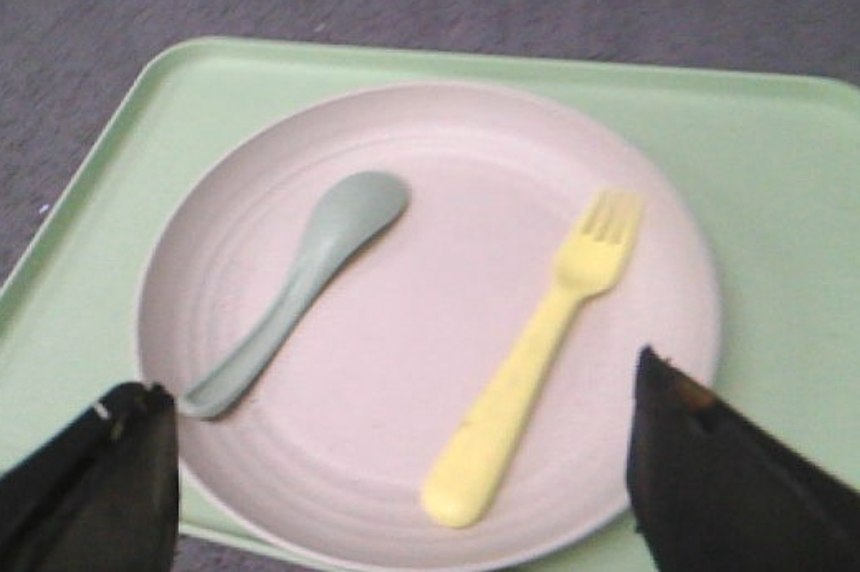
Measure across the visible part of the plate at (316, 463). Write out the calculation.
Physical size ≈ 21.9 cm
Edges: (138, 329), (718, 329)
Size in pixels = 718 − 138 = 580 px
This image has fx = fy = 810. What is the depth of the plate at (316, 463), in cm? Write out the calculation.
Distance = focal length × physical size ÷ size in pixels = 810 × 21.9 ÷ 580 = 30.6 cm
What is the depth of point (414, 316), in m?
0.34
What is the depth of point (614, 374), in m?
0.31
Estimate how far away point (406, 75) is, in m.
0.44
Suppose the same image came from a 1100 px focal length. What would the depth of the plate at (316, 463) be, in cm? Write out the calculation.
Distance = focal length × physical size ÷ size in pixels = 1100 × 21.9 ÷ 580 = 41.5 cm
